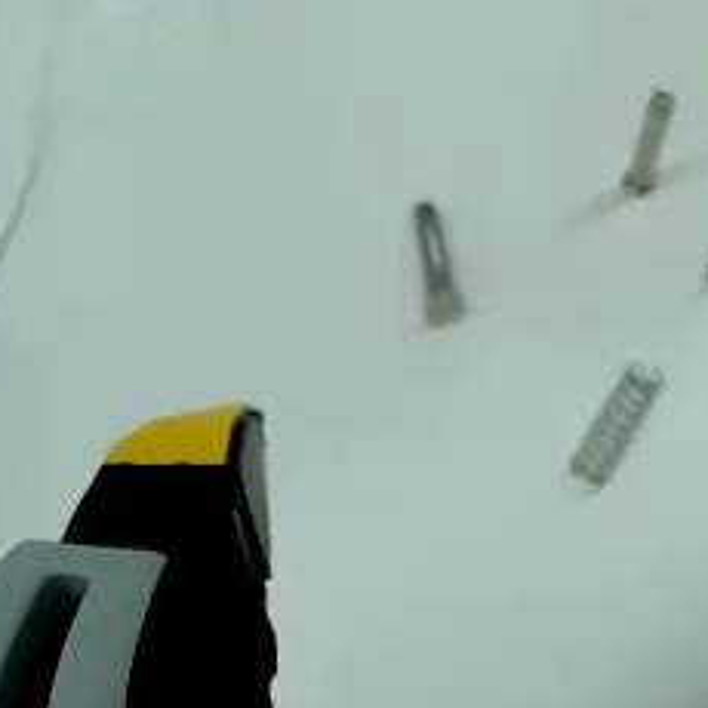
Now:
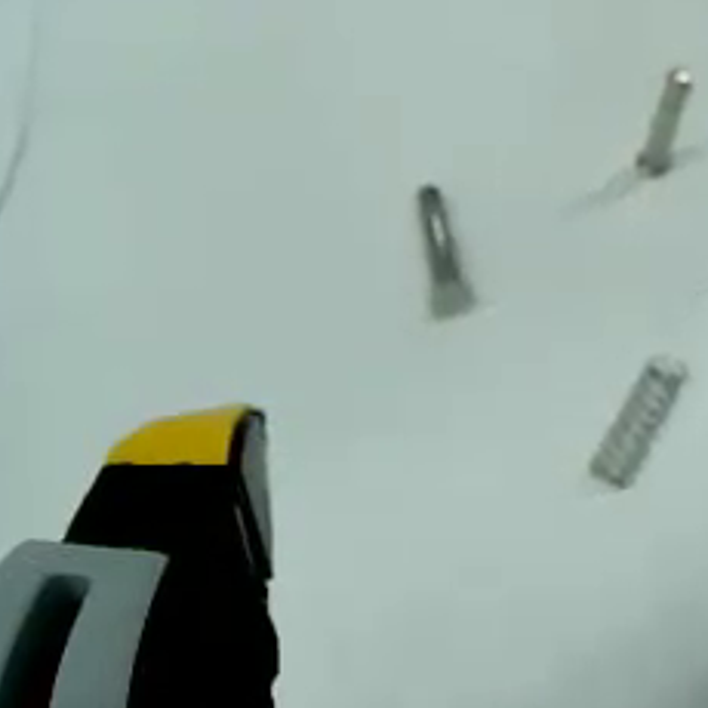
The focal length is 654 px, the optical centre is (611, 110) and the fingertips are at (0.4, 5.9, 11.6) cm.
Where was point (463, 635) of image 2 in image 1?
[448, 625]
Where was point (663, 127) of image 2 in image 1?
[648, 147]
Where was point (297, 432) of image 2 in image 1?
[294, 432]
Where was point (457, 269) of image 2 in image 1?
[450, 281]
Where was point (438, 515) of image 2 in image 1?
[427, 511]
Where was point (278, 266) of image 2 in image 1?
[279, 277]
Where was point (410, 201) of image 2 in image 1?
[405, 217]
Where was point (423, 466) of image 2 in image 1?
[413, 464]
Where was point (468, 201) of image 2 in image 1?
[462, 217]
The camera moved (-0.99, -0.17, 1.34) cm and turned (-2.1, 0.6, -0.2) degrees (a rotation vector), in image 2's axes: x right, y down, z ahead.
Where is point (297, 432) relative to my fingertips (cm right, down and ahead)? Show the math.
In image 1: (294, 432)
Lens distortion: too large to triangulate
Estimated depth ≈ 18.7 cm
Right of the camera ≈ -10.9 cm
Down from the camera ≈ 11.1 cm
From the fingertips = (right, down, depth) − fingertips = (-10.9, 11.1, 18.7) − (0.4, 5.9, 11.6) = (-11.3, 5.2, 7.1) cm
If I closed now, would that point be between the fingertips? no
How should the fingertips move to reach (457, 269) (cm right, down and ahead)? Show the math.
In image 1: (450, 281)
Lens distortion: too large to triangulate
Estimated depth ≈ 24.7 cm
Right of the camera ≈ -6.1 cm
Down from the camera ≈ 6.3 cm
From the fingertips = (right, down, depth) − fingertips = (-6.1, 6.3, 24.7) − (0.4, 5.9, 11.6) = (-6.5, 0.4, 13.1) cm
If I closed now, would that point be between the fingertips? no
